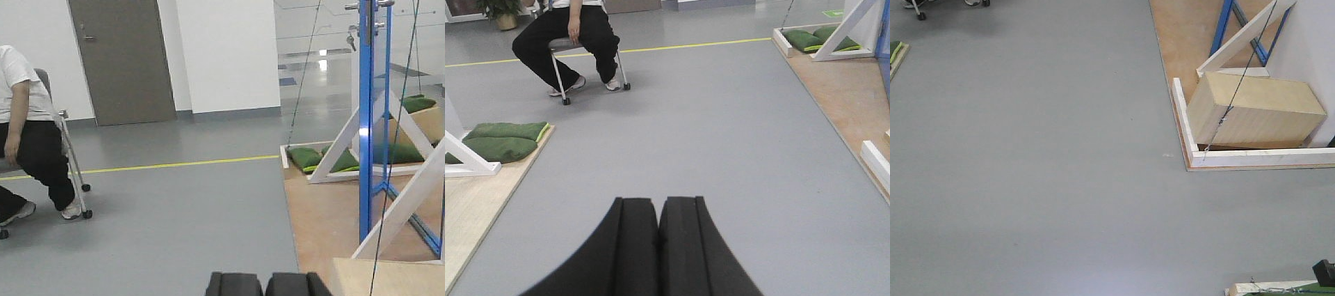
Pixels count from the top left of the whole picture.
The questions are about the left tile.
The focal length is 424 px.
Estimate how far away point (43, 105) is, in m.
2.486
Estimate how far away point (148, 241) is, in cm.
221.6
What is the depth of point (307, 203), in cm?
245.7
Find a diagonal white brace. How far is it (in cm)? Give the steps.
Pixel: (406, 200)
Endpoints: (400, 192), (419, 206)
Size in the image = sqrt((419 - 400)^2 + (206 - 192)^2) = 24 px
Physical size ≈ 8.9 cm
Distance from the camera = focal length * physical size / size in the image = 424 * 8.9 / 24 = 157.2 cm
